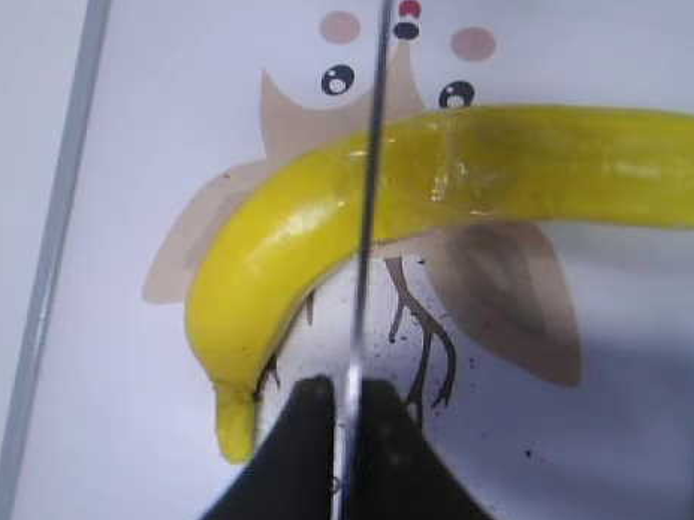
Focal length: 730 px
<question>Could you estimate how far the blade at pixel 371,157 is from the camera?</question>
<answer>19.5 cm</answer>
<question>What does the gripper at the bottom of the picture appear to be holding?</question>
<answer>A thin metal strip, like a knife blade seen edge-on</answer>
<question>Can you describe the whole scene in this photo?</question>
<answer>A shiny yellow banana lies on a white surface printed with an upside-down cartoon deer with pink cheeks and dark antlers. A thin metal strip, like a blade seen edge-on, runs down the middle of the view from dark, blurry gripper parts at the bottom. A grey line runs along the left side.</answer>
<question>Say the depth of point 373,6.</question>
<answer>22.9 cm</answer>
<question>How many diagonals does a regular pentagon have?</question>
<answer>A regular pentagon has five diagonals.</answer>
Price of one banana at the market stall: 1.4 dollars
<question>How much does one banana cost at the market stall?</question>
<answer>1.4 dollars</answer>
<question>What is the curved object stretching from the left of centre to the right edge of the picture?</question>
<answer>A yellow banana, possibly a toy</answer>
